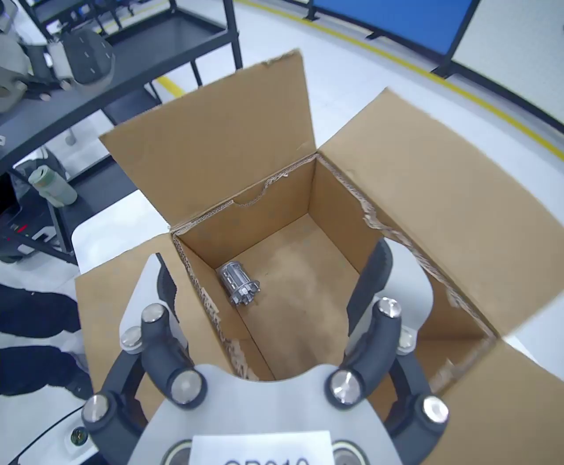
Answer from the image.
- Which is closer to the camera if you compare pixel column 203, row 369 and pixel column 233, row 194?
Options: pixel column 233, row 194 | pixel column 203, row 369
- pixel column 203, row 369
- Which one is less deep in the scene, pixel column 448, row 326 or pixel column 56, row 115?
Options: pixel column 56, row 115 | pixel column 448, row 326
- pixel column 448, row 326
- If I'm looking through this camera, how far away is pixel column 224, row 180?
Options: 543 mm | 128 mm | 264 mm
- 264 mm
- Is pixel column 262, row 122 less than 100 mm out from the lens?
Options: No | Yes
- No
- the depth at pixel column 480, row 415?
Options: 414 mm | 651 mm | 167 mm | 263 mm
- 167 mm
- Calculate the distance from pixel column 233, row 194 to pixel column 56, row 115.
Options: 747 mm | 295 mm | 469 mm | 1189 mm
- 469 mm
